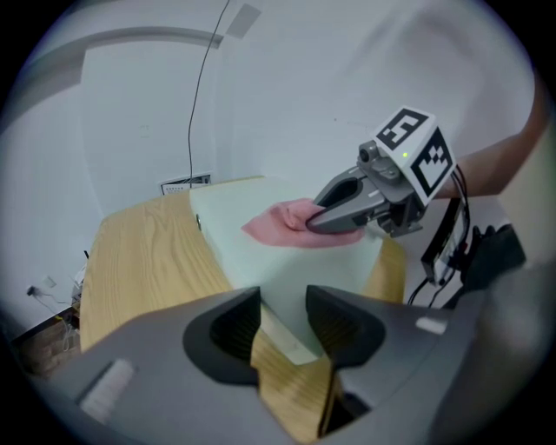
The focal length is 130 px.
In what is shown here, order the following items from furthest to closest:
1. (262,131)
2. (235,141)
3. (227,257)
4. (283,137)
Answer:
1. (235,141)
2. (262,131)
3. (283,137)
4. (227,257)

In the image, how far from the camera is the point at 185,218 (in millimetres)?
259

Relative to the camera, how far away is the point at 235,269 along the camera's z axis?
11.5cm

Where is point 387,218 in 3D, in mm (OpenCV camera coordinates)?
(146, -6, 151)

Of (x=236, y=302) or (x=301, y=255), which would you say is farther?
(x=301, y=255)

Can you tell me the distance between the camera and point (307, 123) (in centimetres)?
35.2

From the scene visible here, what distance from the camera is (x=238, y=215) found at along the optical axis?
0.532 feet

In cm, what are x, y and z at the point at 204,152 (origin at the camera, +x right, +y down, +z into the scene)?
(-41.7, -38.7, 61.4)

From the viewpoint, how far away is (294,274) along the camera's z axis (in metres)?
0.117

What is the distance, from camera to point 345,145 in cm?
30.5

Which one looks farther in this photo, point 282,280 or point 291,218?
point 291,218

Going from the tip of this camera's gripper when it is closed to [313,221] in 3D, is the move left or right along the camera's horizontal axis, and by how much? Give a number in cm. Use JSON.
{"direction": "right", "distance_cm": 3.5}

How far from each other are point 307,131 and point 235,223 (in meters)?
0.382

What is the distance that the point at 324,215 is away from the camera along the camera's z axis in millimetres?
161

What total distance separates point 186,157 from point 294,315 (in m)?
0.808

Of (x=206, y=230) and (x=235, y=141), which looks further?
(x=235, y=141)

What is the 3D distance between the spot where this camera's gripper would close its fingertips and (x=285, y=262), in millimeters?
21

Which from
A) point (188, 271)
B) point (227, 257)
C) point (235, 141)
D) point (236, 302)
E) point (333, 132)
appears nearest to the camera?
point (236, 302)

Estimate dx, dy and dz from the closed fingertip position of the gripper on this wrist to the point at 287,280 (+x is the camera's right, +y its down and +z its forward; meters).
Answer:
(-0.001, -0.001, 0.003)

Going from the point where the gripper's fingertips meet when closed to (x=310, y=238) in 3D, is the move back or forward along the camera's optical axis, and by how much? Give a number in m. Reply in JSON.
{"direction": "forward", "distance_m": 0.060}

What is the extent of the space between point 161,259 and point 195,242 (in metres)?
0.066

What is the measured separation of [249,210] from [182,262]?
13.8cm

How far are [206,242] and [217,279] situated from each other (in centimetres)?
7.4

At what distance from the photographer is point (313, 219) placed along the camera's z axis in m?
0.172

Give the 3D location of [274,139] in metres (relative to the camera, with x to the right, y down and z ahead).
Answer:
(-0.025, -0.326, 0.462)

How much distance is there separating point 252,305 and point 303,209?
128mm

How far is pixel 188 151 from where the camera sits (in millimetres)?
556
